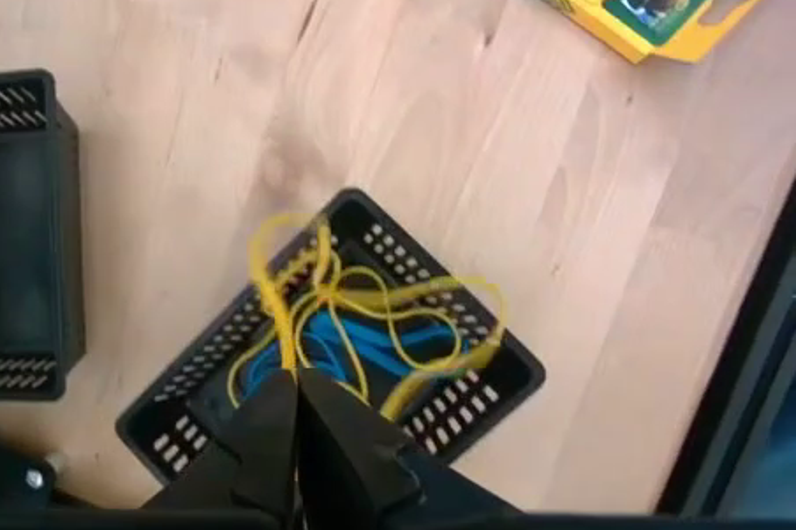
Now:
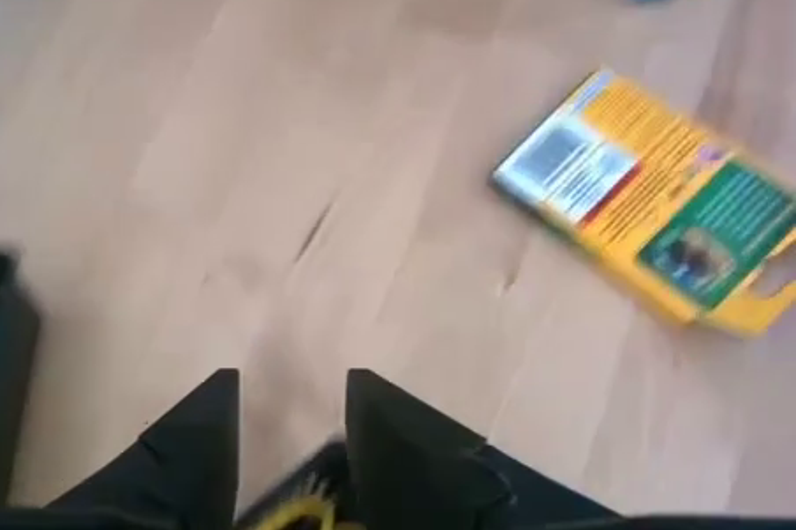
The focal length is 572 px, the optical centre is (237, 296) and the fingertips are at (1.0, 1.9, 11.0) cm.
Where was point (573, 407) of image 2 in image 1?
[538, 151]
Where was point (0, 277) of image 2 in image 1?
[41, 101]
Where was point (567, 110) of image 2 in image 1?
out of view
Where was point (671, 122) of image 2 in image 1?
out of view
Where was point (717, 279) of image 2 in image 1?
[675, 11]
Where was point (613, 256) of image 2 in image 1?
[585, 1]
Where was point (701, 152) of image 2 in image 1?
out of view
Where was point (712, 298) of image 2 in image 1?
[668, 30]
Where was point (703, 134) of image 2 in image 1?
out of view
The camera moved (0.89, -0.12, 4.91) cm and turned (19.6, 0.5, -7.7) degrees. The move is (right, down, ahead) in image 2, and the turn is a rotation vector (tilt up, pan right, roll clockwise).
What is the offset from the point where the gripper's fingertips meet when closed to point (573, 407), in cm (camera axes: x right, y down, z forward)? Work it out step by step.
Same point in image 1: (538, 151)
Lens distortion: small
Corrected for the turn = (538, 151) rotated by (-19.6, -0.5, 7.7) degrees = (531, 390)
Parallax in x = 531 - 573 = -42 px
Pixels from centre = 531 - 237 = 294 px
Depth = (focal length * move right - pixels from centre * move ahead) / parallax = (572 * 0.89 - 294 * 4.91) / (-42) = (509.08 - 1443.54) / (-42) = -934.46 / (-42) = 22.2 cm
Right of the camera ≈ 13.2 cm
Down from the camera ≈ 4.4 cm
From the fingertips = (right, down, depth) - fingertips = (13.2, 4.4, 22.2) - (1.0, 1.9, 11.0) = (12.2, 2.5, 11.2) cm
Between the fingers? no
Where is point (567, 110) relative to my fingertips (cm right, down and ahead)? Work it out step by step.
Same point in image 1: out of view, so can't triangulate
Depth ≈ 25.2 cm
Right of the camera ≈ 14.7 cm
Down from the camera ≈ -8.3 cm
From the fingertips = (right, down, depth) - fingertips = (14.7, -8.3, 25.2) - (1.0, 1.9, 11.0) = (13.7, -10.2, 14.2) cm
Between the fingers? no
